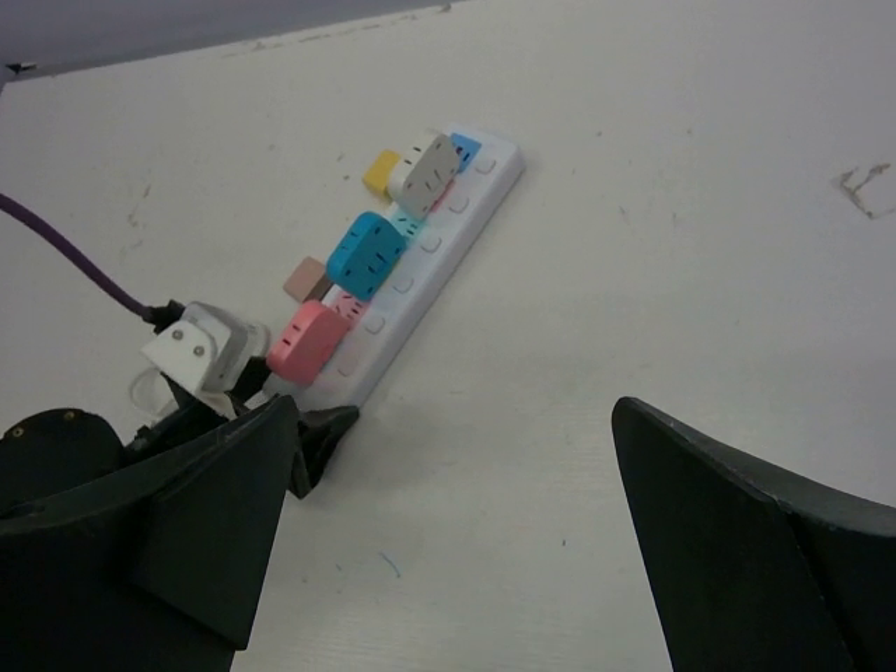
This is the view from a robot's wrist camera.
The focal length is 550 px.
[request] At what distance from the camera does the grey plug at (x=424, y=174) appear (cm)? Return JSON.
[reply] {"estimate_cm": 44.4}
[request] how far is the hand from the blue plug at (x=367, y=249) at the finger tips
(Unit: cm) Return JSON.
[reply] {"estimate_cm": 30.4}
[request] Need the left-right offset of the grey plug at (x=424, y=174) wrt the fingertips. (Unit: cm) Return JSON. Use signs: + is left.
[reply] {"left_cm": 2.7}
